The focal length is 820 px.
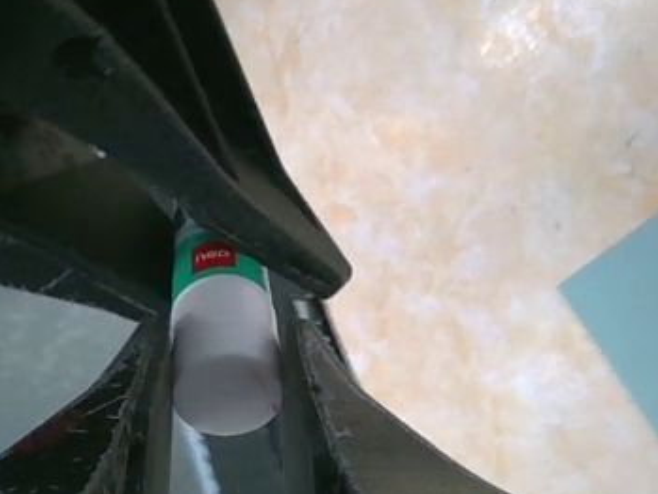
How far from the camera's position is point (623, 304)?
1.150 feet

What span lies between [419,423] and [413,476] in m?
0.337

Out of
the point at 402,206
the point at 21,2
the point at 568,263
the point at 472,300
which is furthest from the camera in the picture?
the point at 402,206

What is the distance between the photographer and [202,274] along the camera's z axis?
15.4 centimetres

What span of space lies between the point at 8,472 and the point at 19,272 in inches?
3.06

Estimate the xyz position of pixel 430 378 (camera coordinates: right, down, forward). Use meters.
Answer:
(0.049, 0.064, 0.407)

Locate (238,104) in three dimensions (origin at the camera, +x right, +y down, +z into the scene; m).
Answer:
(-0.021, -0.032, 0.182)

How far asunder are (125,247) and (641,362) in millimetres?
250

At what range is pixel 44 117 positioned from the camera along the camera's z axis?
0.129 meters

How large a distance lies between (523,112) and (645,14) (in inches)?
2.53

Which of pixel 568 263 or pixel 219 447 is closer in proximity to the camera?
pixel 219 447

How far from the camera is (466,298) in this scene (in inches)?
15.56

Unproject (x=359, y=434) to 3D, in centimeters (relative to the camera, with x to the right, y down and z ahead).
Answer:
(0.3, 2.1, 9.4)

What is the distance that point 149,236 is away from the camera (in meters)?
0.178

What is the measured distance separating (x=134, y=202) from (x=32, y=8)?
7.7 cm

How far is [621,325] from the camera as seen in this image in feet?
1.149

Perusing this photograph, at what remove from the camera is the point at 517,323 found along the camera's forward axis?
0.380 metres

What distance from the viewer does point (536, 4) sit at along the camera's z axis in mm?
375

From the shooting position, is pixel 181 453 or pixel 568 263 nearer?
pixel 181 453

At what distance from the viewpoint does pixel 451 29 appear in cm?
40.1

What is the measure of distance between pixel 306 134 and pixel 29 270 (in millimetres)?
319

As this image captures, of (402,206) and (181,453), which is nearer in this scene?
(181,453)

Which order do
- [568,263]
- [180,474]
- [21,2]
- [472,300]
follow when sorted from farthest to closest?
[472,300] > [568,263] > [21,2] > [180,474]
